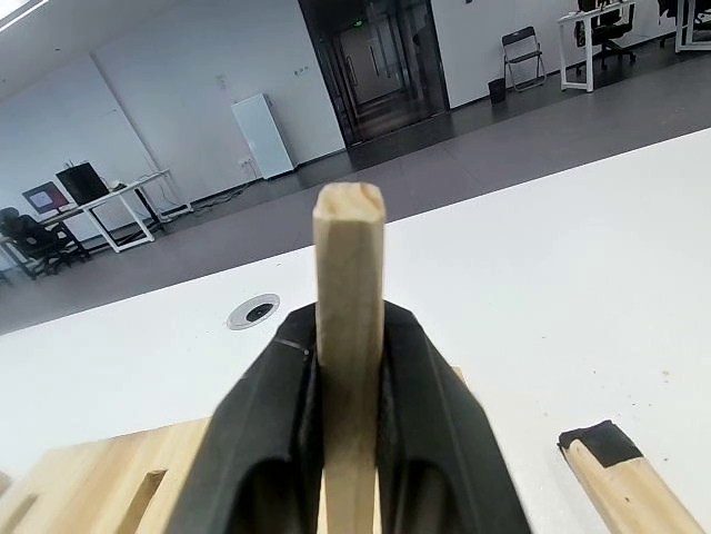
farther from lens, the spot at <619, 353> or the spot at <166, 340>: the spot at <166, 340>
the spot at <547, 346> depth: 0.20 m
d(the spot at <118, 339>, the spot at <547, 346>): 0.45 m
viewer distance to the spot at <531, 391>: 0.18 m
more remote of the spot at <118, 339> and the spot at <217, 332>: the spot at <118, 339>
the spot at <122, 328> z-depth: 0.43 m
